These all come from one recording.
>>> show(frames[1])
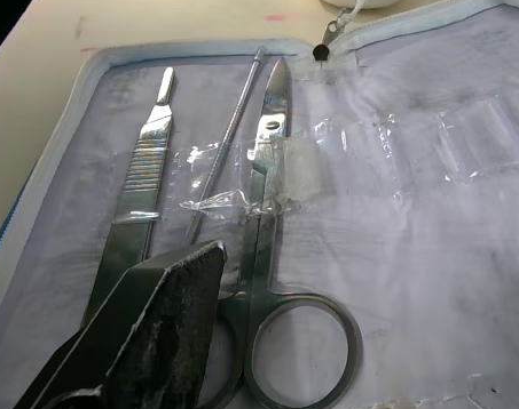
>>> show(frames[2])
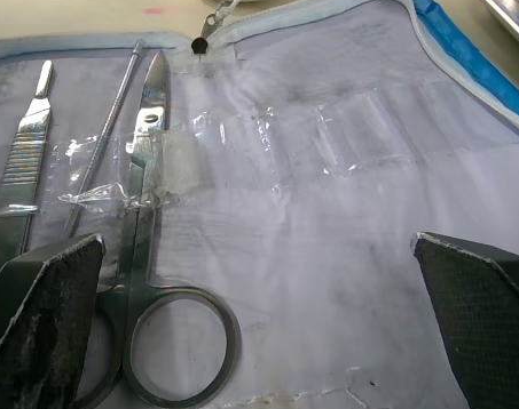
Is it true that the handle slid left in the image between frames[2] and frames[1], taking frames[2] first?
no
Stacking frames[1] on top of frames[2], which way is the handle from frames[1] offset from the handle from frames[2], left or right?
right
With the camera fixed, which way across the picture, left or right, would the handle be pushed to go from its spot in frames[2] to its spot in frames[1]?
right
